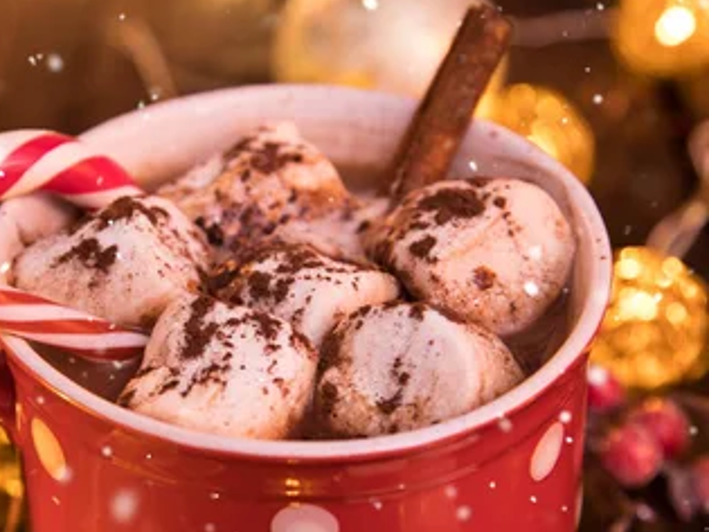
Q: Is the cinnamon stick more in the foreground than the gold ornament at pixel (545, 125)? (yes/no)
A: Yes
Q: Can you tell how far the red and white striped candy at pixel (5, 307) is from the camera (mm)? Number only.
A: 382
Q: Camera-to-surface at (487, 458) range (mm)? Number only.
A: 374
